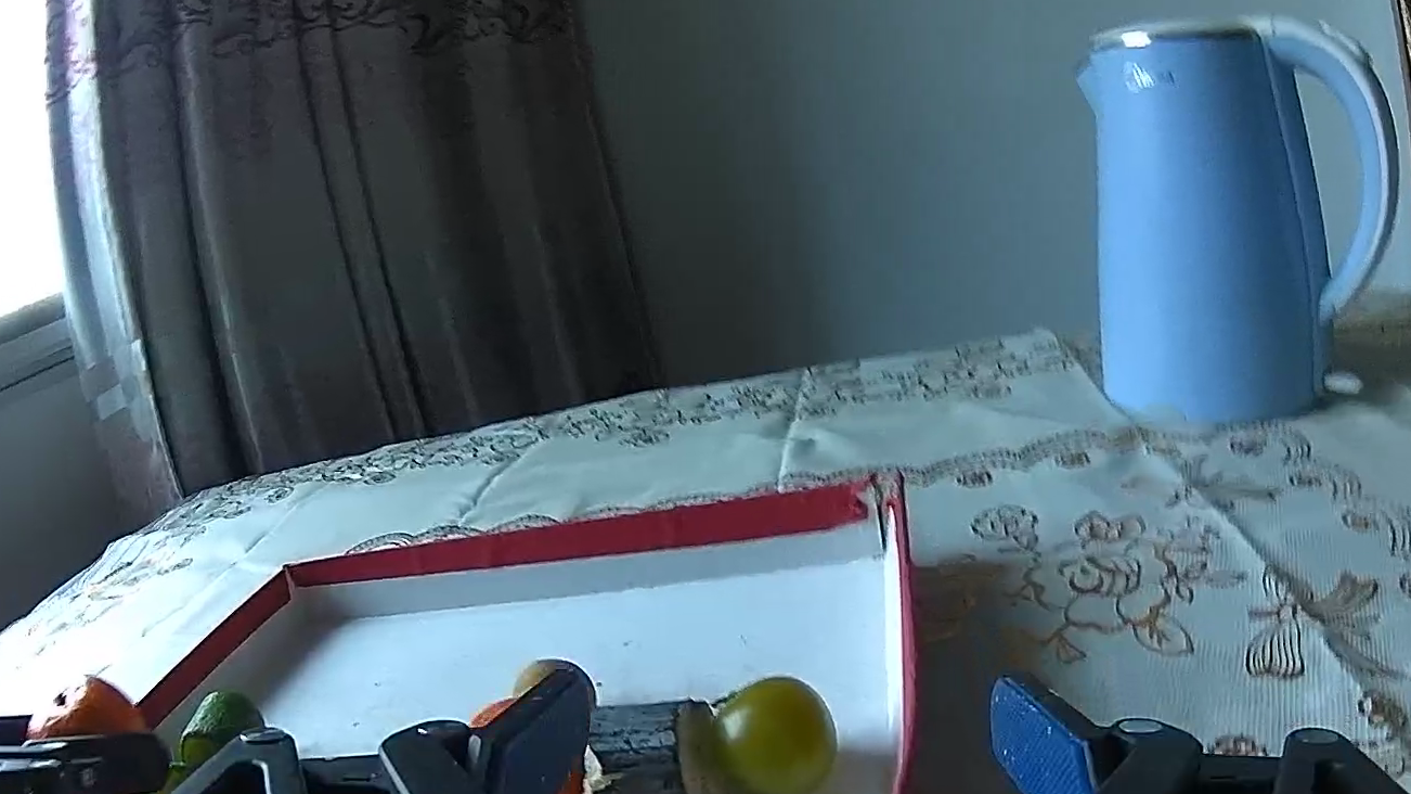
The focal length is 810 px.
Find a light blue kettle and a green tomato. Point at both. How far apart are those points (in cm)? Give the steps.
Light blue kettle: at (1222, 297), depth ≈ 39.5 cm
Green tomato: at (777, 728), depth ≈ 21.1 cm
Difference across the image ≈ 29.5 cm
Depth difference = 39.5 − 21.1 = 18.4 cm
Straight-line distance = √(difference across the image² + depth difference²) = √(29.5² + 18.4²) = 34.8 cm
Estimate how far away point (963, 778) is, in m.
0.220
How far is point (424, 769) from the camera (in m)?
0.081
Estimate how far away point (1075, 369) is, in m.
0.540
